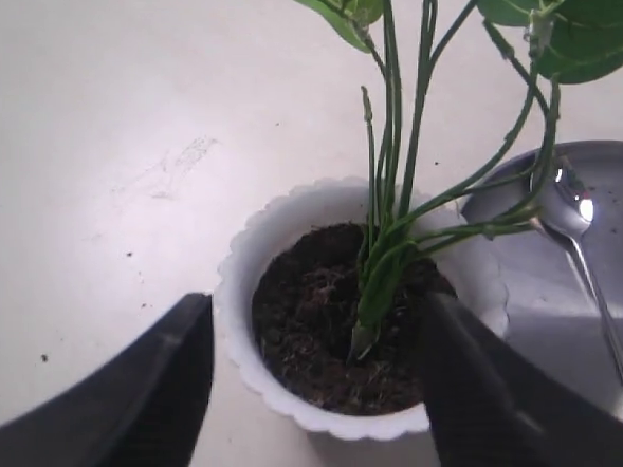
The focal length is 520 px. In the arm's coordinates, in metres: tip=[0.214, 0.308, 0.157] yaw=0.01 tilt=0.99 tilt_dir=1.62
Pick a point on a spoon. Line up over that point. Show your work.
Spoon: pixel (572, 208)
Spot straight below the gripper: (329, 426)
Offset right in the picture: about 0.159 m
Offset up in the picture: about 0.151 m
Picture right, in the arm's axes = (cos(yaw), sin(yaw)) = (cos(0.01), sin(0.01)) = (1.000, 0.010)
Picture up, in the arm's axes = (-sin(yaw), cos(yaw)) = (-0.010, 1.000)
Move = offset right * picture right + offset up * picture up = 0.159 * (1.000, 0.010) + 0.151 * (-0.010, 1.000) = (0.157, 0.153) m
New position = tip + move = (0.214, 0.308) + (0.157, 0.153) = (0.371, 0.461) m
Length of the move = sqrt(0.157^2 + 0.153^2) = 0.219 m
Lined up before moving (within 0.02 m)? 0.219 >= 0.02, so no
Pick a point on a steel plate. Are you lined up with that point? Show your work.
Steel plate: pixel (620, 182)
Spot straight below the gripper: (329, 426)
Offset right in the picture: about 0.198 m
Offset up in the picture: about 0.174 m
Picture right, in the arm's axes = (cos(yaw), sin(yaw)) = (cos(0.01), sin(0.01)) = (1.000, 0.010)
Picture up, in the arm's axes = (-sin(yaw), cos(yaw)) = (-0.010, 1.000)
Move = offset right * picture right + offset up * picture up = 0.198 * (1.000, 0.010) + 0.174 * (-0.010, 1.000) = (0.196, 0.176) m
New position = tip + move = (0.214, 0.308) + (0.196, 0.176) = (0.410, 0.484) m
Length of the move = sqrt(0.196^2 + 0.176^2) = 0.263 m
Lined up (within 0.02 m)? 0.263 >= 0.02, so no
